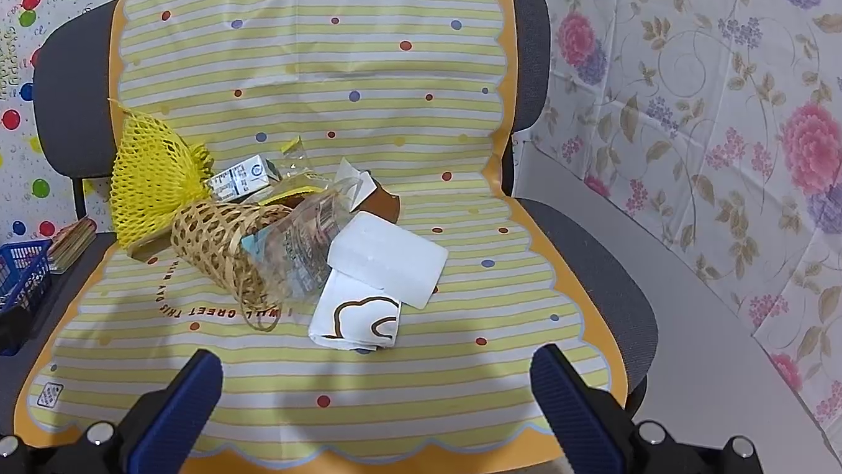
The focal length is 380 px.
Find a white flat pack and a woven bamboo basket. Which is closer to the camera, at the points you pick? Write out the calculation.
White flat pack: pixel (388, 258), depth ~ 34.7 cm
Woven bamboo basket: pixel (217, 242), depth ~ 30.6 cm
Comparison: 30.6 < 34.7
Closer: woven bamboo basket
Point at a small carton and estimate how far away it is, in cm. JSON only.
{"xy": [242, 180], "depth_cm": 44.0}
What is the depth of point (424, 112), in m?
0.496
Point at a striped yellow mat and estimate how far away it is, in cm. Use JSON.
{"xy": [438, 376], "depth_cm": 28.6}
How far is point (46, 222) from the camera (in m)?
0.604
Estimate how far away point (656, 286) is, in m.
0.527
